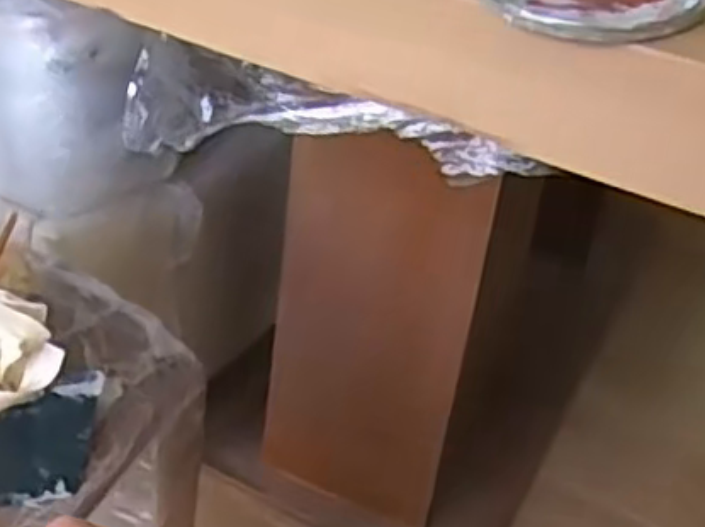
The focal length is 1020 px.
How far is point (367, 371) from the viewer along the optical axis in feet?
3.859

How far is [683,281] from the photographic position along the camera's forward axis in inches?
81.24

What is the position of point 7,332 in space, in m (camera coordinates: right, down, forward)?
(-0.249, 0.050, 0.726)

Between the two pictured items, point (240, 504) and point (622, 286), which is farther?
point (622, 286)

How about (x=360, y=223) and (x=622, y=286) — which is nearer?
(x=360, y=223)

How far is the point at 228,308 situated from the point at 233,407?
0.141 m

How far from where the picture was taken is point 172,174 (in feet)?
3.665

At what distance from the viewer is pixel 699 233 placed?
2030 millimetres

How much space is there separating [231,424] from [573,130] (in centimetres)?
81.3

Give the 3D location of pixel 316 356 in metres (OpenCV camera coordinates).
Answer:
(-0.042, 0.108, 1.197)

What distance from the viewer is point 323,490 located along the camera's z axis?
4.129 feet

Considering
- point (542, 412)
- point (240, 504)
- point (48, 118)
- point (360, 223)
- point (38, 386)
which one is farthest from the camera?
point (542, 412)

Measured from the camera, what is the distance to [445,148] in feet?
2.457

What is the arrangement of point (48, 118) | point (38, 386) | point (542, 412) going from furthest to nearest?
point (542, 412) → point (48, 118) → point (38, 386)

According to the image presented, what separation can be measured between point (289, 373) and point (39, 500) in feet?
1.815

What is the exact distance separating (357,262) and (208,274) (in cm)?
22.6

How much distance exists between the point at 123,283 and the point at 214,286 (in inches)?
8.18

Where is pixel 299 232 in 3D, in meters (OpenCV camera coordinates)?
(-0.058, -0.035, 1.127)

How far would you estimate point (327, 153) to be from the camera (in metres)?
1.065

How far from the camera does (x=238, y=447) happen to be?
52.53 inches

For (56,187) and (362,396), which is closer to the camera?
(56,187)

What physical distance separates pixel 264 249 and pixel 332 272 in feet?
0.518

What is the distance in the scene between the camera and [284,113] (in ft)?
2.627
